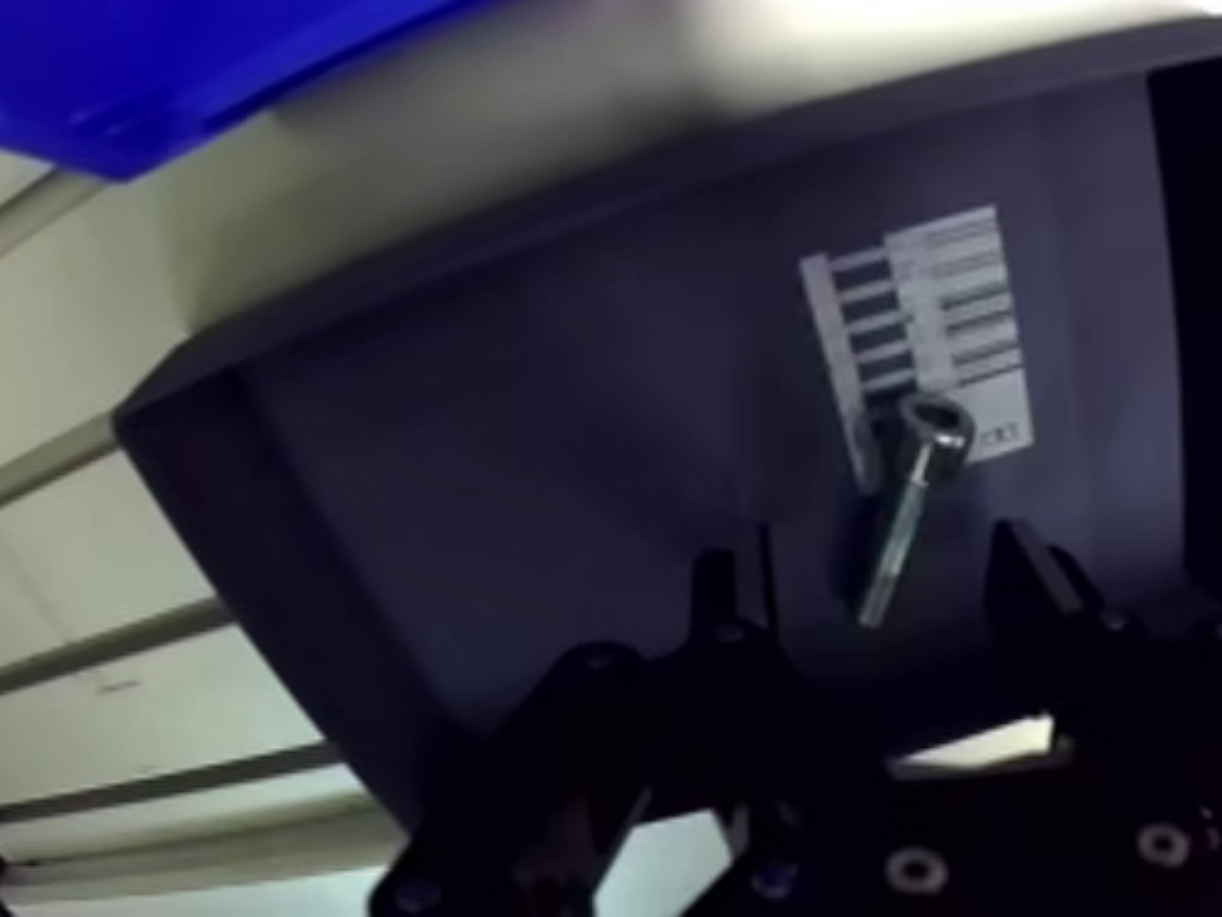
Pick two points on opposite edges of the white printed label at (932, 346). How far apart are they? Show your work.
Physical size: about 3.6 cm
Edges: (831, 373), (1018, 325)
Size in pixels = sqrt((1018 - 831)^2 + (373 - 325)^2) = 193 px
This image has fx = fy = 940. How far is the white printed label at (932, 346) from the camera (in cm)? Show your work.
Distance = focal length * physical size / size in pixels = 940 * 3.6 / 193 = 17.5 cm
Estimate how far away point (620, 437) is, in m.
0.17
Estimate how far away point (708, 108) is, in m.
0.15
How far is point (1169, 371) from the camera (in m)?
0.17
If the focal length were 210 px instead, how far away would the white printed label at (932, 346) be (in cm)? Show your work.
Distance = focal length * physical size / size in pixels = 210 * 3.6 / 193 = 3.9 cm
